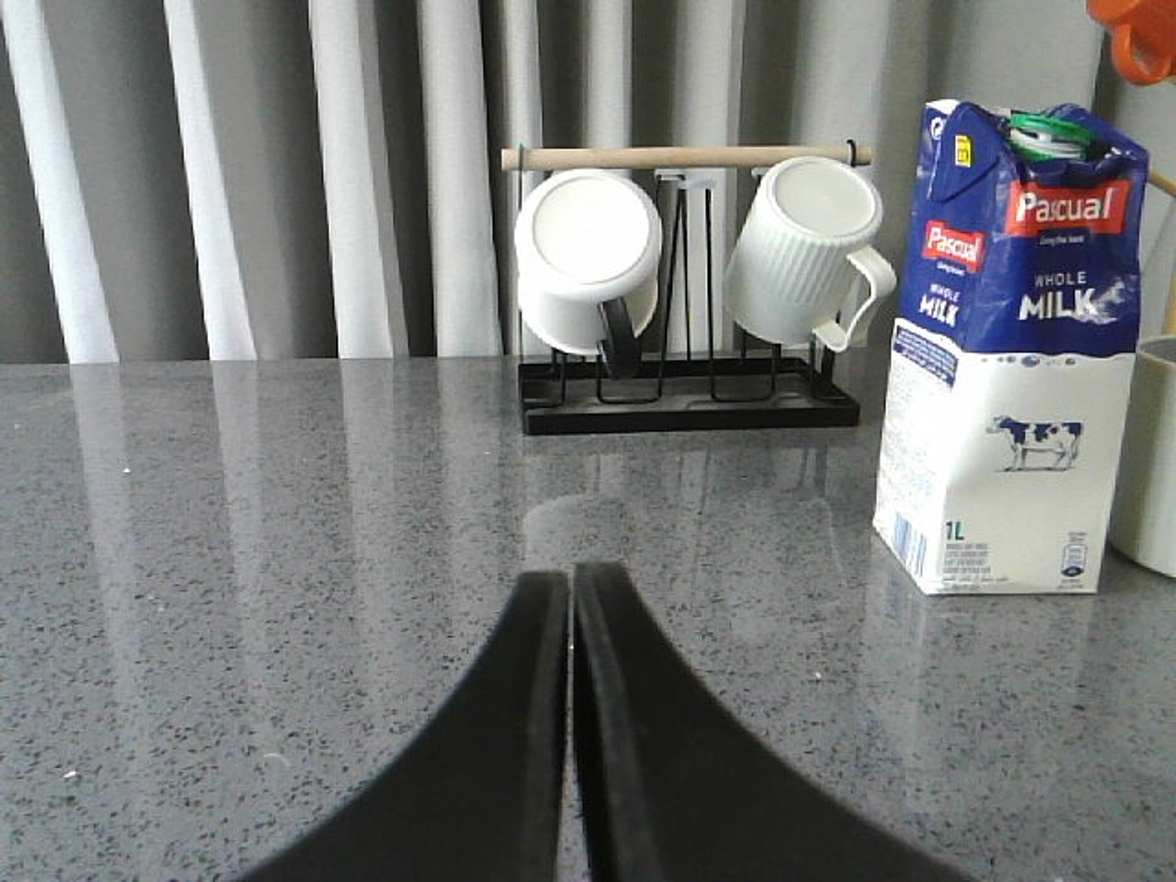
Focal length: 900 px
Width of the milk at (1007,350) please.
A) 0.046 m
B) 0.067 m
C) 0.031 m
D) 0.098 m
D
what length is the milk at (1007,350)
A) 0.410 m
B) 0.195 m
B
